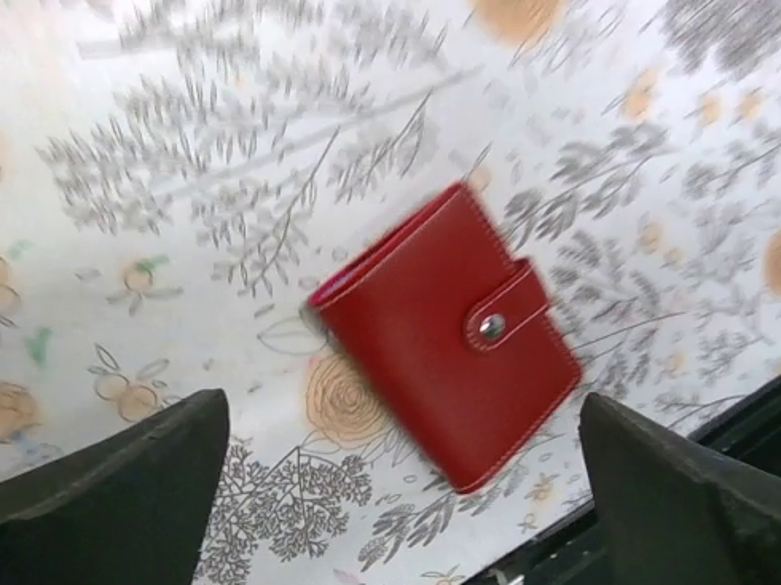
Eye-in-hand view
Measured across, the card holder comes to 8 cm.
